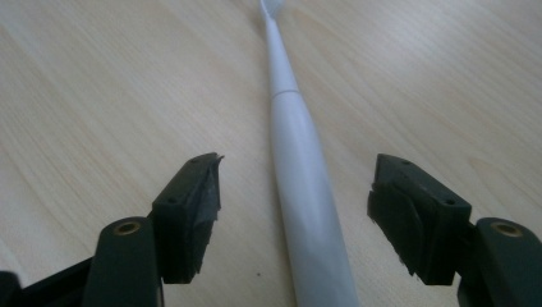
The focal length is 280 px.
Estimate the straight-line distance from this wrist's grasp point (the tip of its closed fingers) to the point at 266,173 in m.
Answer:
0.038

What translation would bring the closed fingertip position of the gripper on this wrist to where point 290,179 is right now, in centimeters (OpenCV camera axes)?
(0.1, 0.6, 2.1)

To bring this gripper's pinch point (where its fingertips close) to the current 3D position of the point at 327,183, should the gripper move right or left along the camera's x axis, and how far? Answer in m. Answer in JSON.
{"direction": "right", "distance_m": 0.019}

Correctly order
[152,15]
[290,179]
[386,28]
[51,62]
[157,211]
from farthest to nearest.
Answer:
[386,28] → [152,15] → [51,62] → [290,179] → [157,211]

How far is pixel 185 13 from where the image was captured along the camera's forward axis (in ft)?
0.589

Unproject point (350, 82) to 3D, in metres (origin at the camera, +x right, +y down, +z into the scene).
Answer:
(0.051, -0.045, 0.177)

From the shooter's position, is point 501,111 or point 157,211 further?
point 501,111

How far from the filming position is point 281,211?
143 mm

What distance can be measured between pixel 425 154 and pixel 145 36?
0.605 ft

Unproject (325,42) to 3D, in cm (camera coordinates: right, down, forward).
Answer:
(3.7, -7.4, 18.6)

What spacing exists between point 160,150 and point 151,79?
0.145 feet

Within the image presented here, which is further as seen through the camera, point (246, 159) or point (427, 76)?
point (427, 76)

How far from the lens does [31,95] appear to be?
14.7cm

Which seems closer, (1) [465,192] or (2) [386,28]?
(1) [465,192]

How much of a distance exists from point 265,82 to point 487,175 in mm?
146

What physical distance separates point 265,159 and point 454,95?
0.137m

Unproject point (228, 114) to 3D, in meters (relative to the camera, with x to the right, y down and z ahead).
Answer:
(-0.024, -0.022, 0.158)

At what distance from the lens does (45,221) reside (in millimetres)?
127

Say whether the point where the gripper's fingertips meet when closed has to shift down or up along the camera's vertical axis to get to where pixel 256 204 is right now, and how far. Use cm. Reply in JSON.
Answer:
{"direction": "down", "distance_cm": 1.9}

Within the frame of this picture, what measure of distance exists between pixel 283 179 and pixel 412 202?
0.067 m

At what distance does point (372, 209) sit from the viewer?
0.098m

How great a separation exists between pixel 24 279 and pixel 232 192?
95 mm

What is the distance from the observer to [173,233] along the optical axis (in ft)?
0.218

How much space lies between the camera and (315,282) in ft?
0.387

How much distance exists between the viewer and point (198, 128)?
0.153 m

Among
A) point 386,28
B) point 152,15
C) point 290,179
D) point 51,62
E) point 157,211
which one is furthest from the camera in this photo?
point 386,28

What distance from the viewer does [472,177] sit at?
0.541ft
